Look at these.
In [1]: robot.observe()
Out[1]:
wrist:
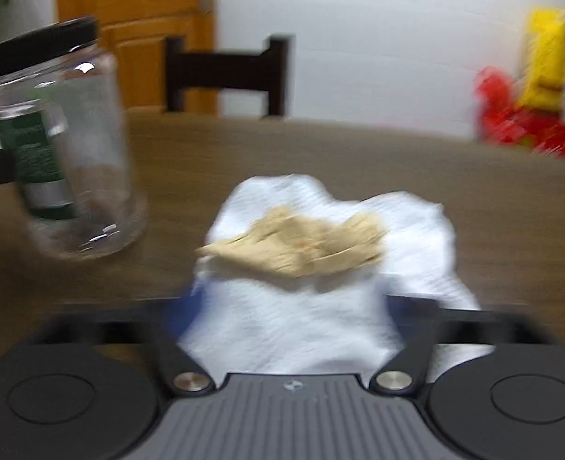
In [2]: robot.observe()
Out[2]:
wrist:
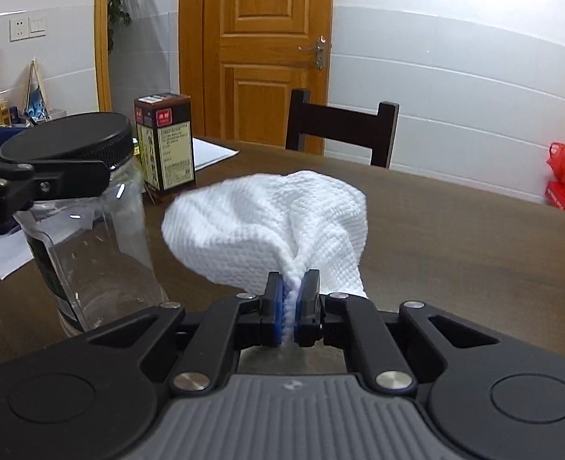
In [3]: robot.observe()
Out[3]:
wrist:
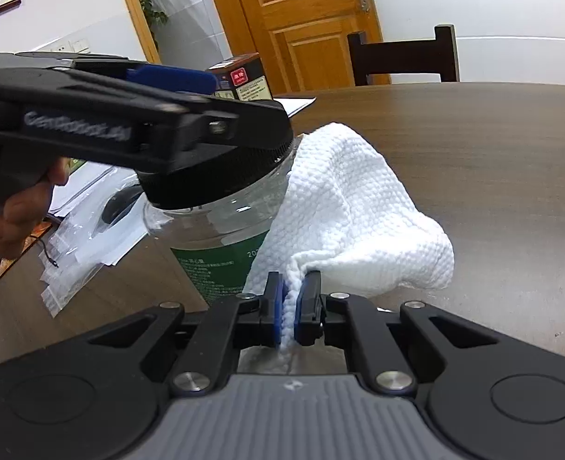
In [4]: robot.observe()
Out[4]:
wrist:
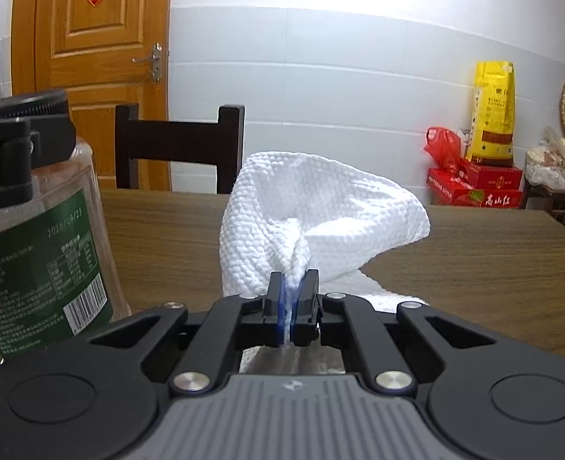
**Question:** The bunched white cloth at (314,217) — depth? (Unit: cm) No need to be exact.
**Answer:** The depth is 18 centimeters.

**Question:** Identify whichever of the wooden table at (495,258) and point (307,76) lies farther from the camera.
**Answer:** Point (307,76), I'd say.

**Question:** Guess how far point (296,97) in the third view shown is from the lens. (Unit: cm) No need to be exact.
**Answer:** 75 centimeters from the camera.

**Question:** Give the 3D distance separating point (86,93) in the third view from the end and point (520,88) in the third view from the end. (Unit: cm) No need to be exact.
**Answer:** Best guess: 219 centimeters.

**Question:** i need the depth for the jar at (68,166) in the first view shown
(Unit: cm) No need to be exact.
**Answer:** It's roughly 18 centimeters from the lens.

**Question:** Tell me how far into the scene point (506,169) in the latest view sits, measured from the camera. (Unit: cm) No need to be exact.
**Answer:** Roughly 147 centimeters.

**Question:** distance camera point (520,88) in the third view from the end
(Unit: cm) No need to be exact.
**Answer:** Close to 141 centimeters.

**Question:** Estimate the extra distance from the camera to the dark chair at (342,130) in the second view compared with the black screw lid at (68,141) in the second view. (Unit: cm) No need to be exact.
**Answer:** The dark chair at (342,130) in the second view is 100 centimeters farther back.

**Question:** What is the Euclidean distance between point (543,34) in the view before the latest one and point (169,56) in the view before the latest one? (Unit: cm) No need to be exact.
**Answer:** About 285 centimeters apart.

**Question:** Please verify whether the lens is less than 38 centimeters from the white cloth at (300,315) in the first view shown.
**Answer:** yes

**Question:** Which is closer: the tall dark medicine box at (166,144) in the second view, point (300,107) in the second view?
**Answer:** The tall dark medicine box at (166,144) in the second view, it seems.

